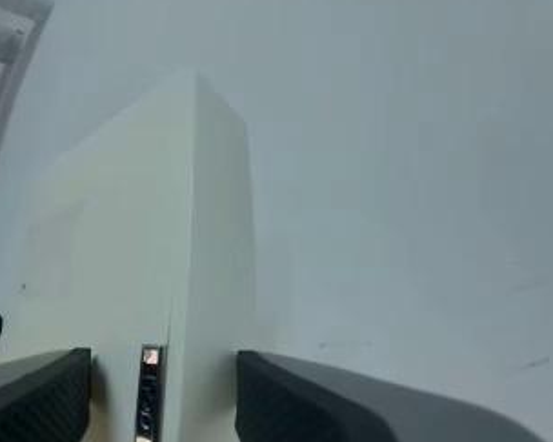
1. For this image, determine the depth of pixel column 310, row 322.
approx. 0.379 m
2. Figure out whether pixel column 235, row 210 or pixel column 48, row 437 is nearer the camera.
pixel column 48, row 437
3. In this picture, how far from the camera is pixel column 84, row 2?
approx. 0.463 m
